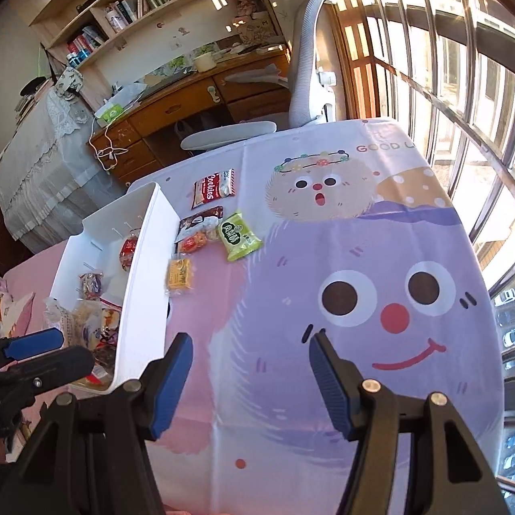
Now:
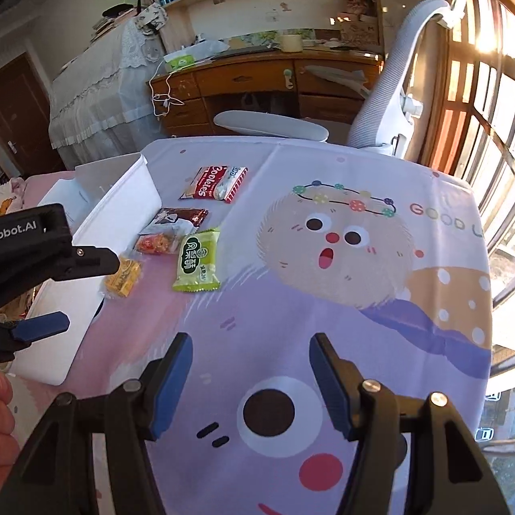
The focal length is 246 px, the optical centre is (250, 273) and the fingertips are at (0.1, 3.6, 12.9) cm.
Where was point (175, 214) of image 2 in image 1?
[198, 216]
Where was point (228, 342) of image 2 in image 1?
[288, 271]
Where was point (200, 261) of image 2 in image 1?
[241, 233]
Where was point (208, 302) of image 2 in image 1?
[259, 257]
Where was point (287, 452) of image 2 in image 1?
[365, 318]
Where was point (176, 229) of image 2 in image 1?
[207, 224]
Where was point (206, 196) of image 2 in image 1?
[213, 198]
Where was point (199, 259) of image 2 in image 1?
[239, 233]
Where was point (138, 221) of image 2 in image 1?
[171, 234]
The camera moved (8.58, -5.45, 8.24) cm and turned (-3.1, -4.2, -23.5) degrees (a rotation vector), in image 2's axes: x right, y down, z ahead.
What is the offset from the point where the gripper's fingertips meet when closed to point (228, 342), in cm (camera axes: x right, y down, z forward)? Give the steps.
In image 1: (288, 271)
Lens distortion: small
Without the rotation = (288, 271) rotated by (3.1, 4.2, 23.5) degrees = (307, 277)
Shift in x = 307 − 228 = 79 px
Pixels from centre = 307 − 250 = 57 px
Depth = (focal length × move right − pixels from centre × move ahead) ÷ shift = (246 × 8.58 − 57 × 8.24) ÷ 79 = (2110.68 − 469.68) ÷ 79 = 1641 ÷ 79 = 20.8 cm
Right of the camera ≈ -2.0 cm
Down from the camera ≈ 6.0 cm
Offset = (right, down, depth) − fingertips = (-2.0, 6.0, 20.8) − (0.1, 3.6, 12.9) = (-2.1, 2.4, 7.9) cm
Between the fingers? no
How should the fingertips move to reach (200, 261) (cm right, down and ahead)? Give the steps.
In image 1: (241, 233)
Lens distortion: small
Without the rotation = (241, 233) rotated by (3.1, 4.2, 23.5) degrees = (278, 223)
Shift in x = 278 − 200 = 78 px
Pixels from centre = 278 − 250 = 28 px
Depth = (focal length × move right − pixels from centre × move ahead) ÷ shift = (246 × 8.58 − 28 × 8.24) ÷ 78 = (2110.68 − 230.72) ÷ 78 = 1879.96 ÷ 78 = 24.1 cm
Right of the camera = (x − centre x) × depth ÷ focal length = (200 − 250) × 24.1 ÷ 246 = -4.9 cm
Down from the camera = (y − centre y) × depth ÷ focal length = (261 − 273) × 24.1 ÷ 246 = -1.2 cm
Offset = (right, down, depth) − fingertips = (-4.9, -1.2, 24.1) − (0.1, 3.6, 12.9) = (-5.0, -4.8, 11.2) cm
Between the fingers? no
